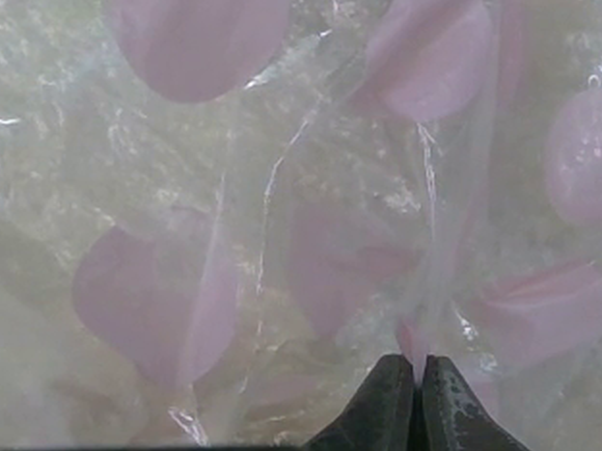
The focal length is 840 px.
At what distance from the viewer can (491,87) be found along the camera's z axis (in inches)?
7.15

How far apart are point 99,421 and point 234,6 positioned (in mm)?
100

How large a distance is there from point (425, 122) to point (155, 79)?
2.40 inches

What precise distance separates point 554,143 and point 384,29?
0.046m

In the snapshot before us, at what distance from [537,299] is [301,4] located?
0.281 ft

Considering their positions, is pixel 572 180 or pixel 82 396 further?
pixel 82 396

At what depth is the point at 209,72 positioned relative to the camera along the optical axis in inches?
7.47

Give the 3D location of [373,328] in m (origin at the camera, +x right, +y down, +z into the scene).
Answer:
(0.017, 0.024, 0.196)

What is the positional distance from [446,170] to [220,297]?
0.194 ft

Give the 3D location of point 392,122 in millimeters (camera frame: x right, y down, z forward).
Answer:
(21, -23, 185)

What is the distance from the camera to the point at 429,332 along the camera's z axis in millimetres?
194

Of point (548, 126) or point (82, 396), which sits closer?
point (548, 126)

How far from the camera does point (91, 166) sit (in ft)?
0.647

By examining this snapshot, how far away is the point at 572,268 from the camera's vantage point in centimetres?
18.8

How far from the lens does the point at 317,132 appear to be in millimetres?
188

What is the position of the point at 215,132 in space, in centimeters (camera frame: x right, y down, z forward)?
(-1.9, -2.1, 19.2)

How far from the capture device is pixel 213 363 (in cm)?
20.1

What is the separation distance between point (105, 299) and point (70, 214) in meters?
0.021

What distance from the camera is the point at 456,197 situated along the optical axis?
0.188 metres

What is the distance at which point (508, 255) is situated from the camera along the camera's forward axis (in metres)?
0.189
